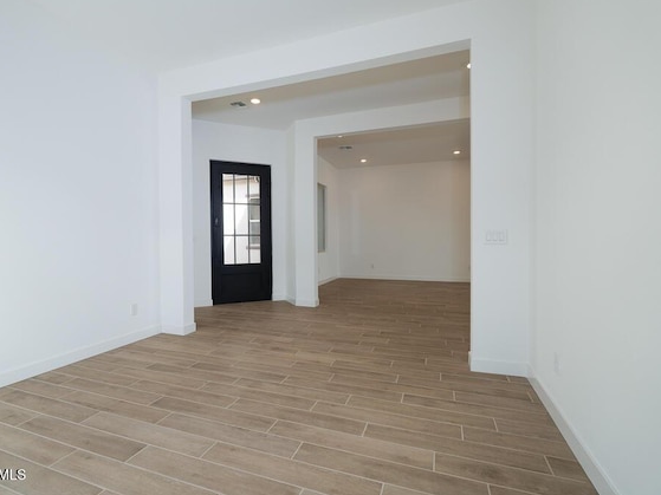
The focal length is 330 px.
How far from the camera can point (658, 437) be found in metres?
1.07

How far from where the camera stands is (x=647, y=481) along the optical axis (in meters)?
1.12

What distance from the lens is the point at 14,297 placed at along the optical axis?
2.37 m

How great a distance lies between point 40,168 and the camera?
2529 mm

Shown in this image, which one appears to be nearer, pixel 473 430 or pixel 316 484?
pixel 316 484

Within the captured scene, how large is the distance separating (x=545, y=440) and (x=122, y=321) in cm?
363

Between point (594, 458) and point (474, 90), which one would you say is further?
point (474, 90)

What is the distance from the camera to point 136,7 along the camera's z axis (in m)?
2.51

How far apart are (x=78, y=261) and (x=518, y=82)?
3964mm

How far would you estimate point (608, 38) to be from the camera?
1.41m

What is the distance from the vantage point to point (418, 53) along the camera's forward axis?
9.01ft

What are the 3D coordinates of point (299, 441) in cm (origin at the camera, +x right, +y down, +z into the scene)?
(-17, 104, 174)

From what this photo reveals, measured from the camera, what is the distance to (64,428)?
1823mm

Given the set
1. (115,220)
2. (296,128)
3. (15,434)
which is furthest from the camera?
(296,128)

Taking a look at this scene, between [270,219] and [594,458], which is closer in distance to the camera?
[594,458]

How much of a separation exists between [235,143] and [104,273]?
119 inches

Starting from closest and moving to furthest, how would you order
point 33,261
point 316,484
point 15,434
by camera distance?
point 316,484 → point 15,434 → point 33,261

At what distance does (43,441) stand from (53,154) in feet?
7.18

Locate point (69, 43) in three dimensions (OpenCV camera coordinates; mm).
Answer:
(-2297, -1796, 2741)

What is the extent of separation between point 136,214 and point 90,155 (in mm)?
708

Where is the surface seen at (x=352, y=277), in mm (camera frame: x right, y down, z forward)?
(596, 809, 8979)

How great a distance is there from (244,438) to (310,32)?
3.19 m

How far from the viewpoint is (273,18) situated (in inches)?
105
